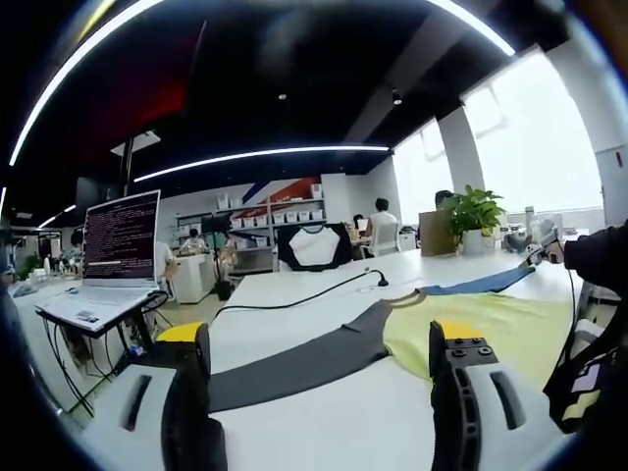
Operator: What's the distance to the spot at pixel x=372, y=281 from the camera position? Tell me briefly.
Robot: That's 0.755 meters.
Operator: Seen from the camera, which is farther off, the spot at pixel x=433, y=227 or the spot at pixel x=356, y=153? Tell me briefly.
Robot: The spot at pixel x=356, y=153 is the farther one.
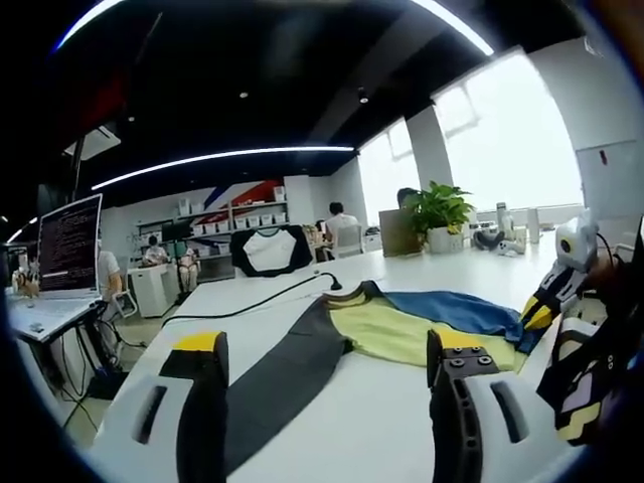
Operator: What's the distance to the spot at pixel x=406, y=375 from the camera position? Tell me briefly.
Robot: That's 0.212 meters.
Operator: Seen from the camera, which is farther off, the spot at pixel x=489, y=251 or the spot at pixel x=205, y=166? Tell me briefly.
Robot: The spot at pixel x=205, y=166 is the farther one.
